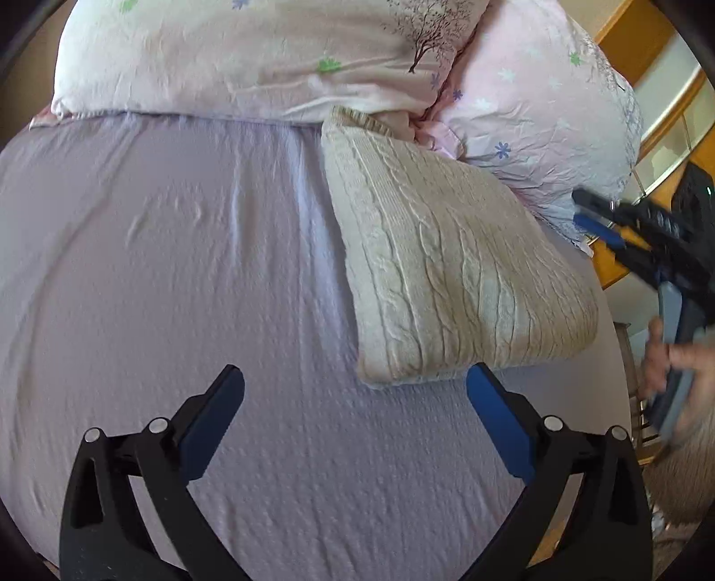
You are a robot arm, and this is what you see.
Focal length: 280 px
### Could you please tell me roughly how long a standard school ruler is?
About 30 centimetres.

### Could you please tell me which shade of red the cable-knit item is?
It isn't red; it's cream or beige.

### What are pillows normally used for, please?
Resting the head on while sleeping.

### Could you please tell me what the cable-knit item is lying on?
A bed with a plain sheet.

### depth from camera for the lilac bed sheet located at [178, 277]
0.155 metres

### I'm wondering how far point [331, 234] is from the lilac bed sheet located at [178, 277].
0.121 metres

